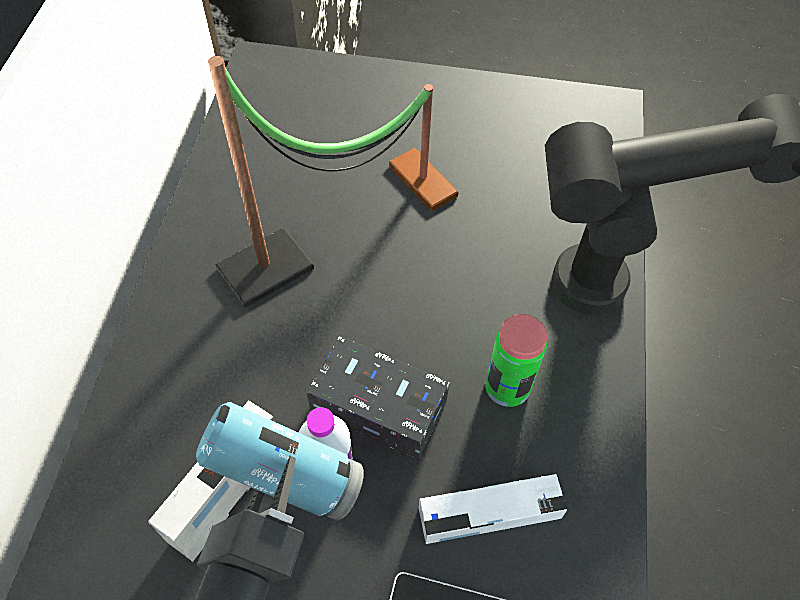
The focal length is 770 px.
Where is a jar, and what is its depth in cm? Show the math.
Position in the image: (266, 458)
Edges: (206, 430), (356, 497)
Apparent span = √((356 − 206)² + (497 − 430)²) = 164 px
True span ≈ 15.6 cm
Depth = focal length × true span ÷ apparent span = 770 × 15.6 ÷ 164 = 73.2 cm
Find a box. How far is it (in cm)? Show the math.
Position in the image: (379, 396)
Edges: (320, 370), (436, 422)
Apparent span = √((436 − 320)² + (422 − 370)²) = 127 px
True span ≈ 16.5 cm
Depth = focal length × true span ÷ apparent span = 770 × 16.5 ÷ 127 = 100.0 cm
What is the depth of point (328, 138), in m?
1.296
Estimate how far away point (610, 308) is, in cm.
110.8
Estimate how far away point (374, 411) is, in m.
0.969
